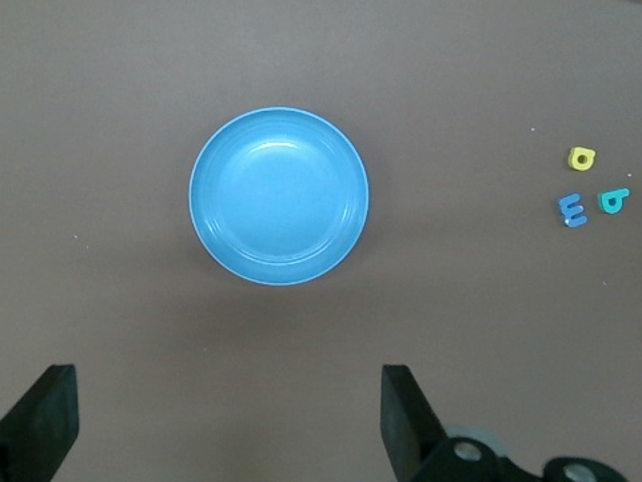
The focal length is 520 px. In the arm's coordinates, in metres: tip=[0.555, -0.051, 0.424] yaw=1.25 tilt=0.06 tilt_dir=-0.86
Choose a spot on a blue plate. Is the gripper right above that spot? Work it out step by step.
Blue plate: at (278, 195)
Spot straight below the gripper: (265, 184)
Error right in the picture ≈ 0.014 m
Error up in the picture ≈ -0.013 m
Picture right, in the arm's axes = (cos(yaw), sin(yaw)) = (cos(1.25), sin(1.25)) = (0.315, 0.949)
Picture up, in the arm's axes = (-sin(yaw), cos(yaw)) = (-0.949, 0.315)
Move = error right * picture right + error up * picture up = 0.014 * (0.315, 0.949) + (-0.013) * (-0.949, 0.315) = (0.017, 0.009) m
New position = tip + move = (0.555, -0.051) + (0.017, 0.009) = (0.572, -0.042) m
Distance to move = sqrt(0.017^2 + 0.009^2) = 0.019 m
Lined up (within 0.02 m)? 0.019 < 0.02, so yes
